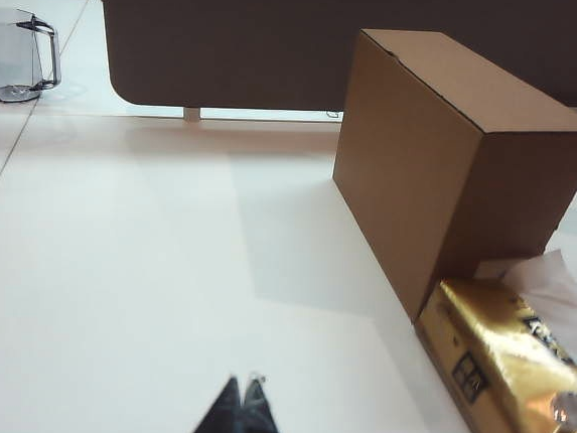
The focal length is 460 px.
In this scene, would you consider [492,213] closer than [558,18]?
Yes

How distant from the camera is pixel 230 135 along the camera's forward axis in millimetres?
619

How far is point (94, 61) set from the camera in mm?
783

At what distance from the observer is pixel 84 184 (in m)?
0.48

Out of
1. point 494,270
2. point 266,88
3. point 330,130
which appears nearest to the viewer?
point 494,270

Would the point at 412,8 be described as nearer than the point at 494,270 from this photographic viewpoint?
No

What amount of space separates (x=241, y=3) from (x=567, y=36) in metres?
0.48

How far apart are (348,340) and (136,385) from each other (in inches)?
6.12

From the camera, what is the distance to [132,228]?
0.43m

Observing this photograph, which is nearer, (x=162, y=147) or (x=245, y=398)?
(x=245, y=398)

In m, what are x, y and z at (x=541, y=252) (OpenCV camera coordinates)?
(0.193, 0.027, 0.351)

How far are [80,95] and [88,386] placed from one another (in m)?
0.50

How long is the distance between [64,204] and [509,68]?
631 mm

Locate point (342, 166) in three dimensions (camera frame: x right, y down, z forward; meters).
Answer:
(0.062, -0.057, 0.519)

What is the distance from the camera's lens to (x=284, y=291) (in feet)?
1.27

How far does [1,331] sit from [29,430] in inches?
3.33

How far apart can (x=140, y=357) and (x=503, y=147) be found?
276 millimetres

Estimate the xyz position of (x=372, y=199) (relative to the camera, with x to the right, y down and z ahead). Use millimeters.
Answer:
(82, -16, 445)

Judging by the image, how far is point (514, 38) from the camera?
65.5 centimetres

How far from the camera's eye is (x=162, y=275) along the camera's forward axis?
15.16 inches

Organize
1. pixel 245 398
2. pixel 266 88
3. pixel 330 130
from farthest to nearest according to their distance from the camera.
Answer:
pixel 330 130, pixel 266 88, pixel 245 398

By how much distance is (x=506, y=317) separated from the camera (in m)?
0.30

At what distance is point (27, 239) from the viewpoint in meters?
0.40
